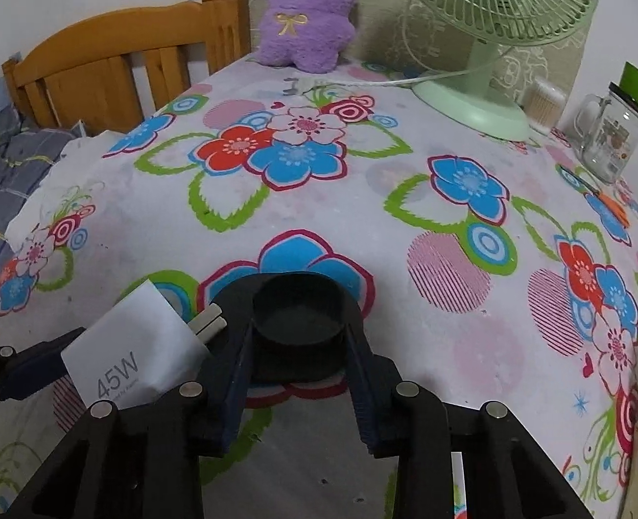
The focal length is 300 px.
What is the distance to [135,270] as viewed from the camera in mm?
147

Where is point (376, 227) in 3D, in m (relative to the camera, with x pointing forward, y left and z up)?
(0.179, -0.035, 0.019)

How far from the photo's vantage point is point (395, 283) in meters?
0.16

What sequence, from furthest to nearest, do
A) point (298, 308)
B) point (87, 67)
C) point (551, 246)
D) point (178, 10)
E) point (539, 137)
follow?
1. point (87, 67)
2. point (178, 10)
3. point (539, 137)
4. point (551, 246)
5. point (298, 308)

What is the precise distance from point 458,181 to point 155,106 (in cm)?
62.2

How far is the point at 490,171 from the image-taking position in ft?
0.77

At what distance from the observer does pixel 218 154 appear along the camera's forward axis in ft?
0.71

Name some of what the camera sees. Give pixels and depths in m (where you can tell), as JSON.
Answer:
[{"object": "purple plush toy", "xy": [308, 4], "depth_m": 0.280}, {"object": "cotton-swab tub", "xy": [543, 102]}, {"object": "charger", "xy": [139, 352], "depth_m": 0.096}, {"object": "glass jar mug", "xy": [609, 136]}]

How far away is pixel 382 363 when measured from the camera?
0.10 metres

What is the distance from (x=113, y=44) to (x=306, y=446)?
0.74 meters

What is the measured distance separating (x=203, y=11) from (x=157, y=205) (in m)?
0.41

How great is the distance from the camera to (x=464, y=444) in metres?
0.07

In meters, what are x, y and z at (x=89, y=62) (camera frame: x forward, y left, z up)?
(0.438, 0.529, 0.465)

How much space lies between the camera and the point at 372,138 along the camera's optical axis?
0.24m

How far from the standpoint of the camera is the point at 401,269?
16.1 cm

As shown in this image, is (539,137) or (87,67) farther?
(87,67)

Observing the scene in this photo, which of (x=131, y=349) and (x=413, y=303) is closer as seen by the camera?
(x=131, y=349)

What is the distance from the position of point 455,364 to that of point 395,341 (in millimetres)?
33
